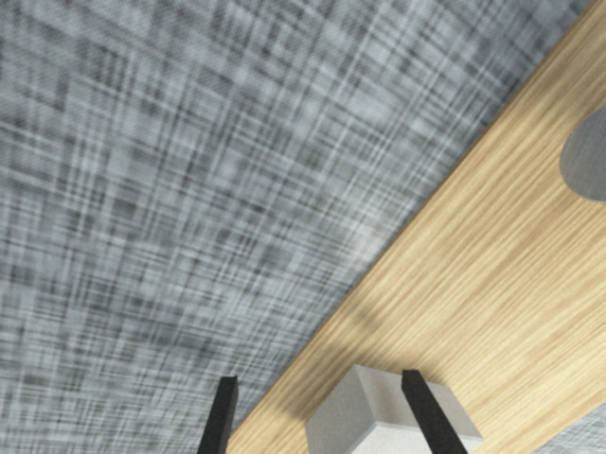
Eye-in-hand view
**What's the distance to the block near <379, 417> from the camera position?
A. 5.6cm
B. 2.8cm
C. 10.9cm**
C

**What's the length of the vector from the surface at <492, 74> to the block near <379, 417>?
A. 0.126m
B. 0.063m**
A

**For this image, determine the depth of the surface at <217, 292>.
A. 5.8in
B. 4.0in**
B

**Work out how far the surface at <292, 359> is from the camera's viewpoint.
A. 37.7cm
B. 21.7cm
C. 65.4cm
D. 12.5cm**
D

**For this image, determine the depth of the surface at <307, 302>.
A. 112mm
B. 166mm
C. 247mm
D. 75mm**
A

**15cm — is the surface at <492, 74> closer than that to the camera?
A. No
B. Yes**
B

